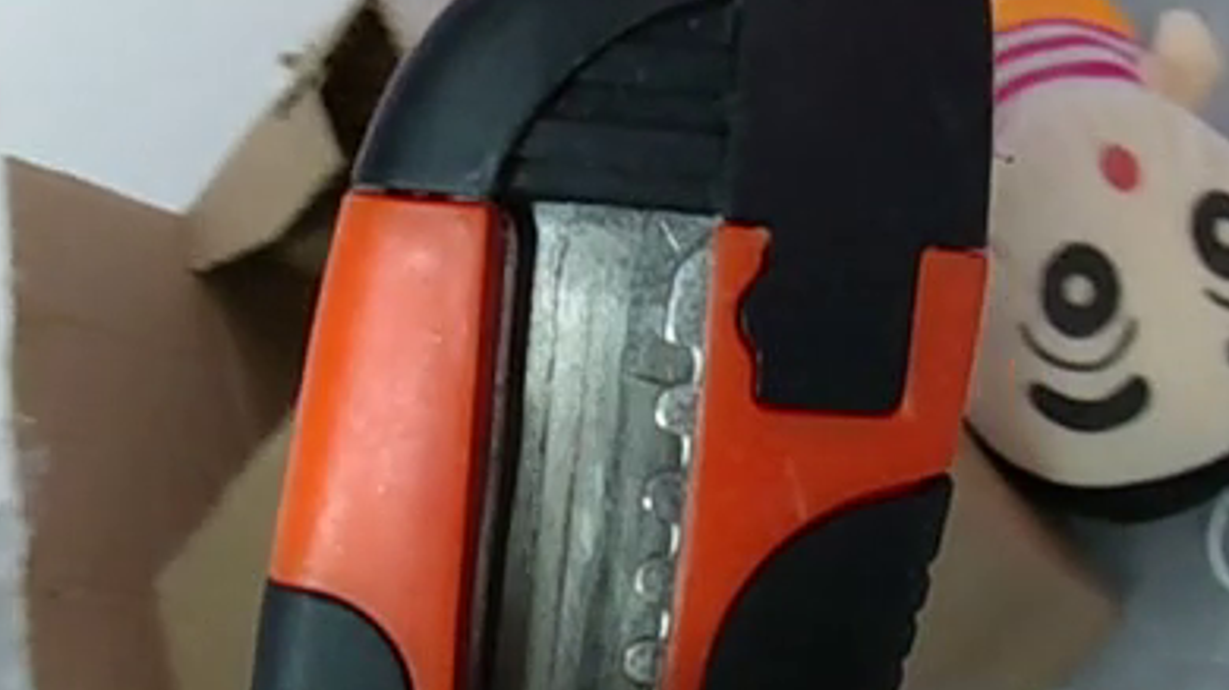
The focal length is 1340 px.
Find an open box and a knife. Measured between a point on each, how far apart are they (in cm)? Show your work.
Open box: pixel (187, 401), depth ≈ 34.5 cm
Knife: pixel (612, 527), depth ≈ 7.1 cm
Offset across the image ≈ 8.6 cm
Depth offset = 34.5 - 7.1 = 27.4 cm
Straight-line distance = √(offset across the image² + depth offset²) = √(8.6² + 27.4²) = 28.7 cm
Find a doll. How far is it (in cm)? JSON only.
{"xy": [1148, 278], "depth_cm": 26.5}
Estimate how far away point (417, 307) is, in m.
0.069
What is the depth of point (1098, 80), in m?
0.312
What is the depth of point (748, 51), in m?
0.067
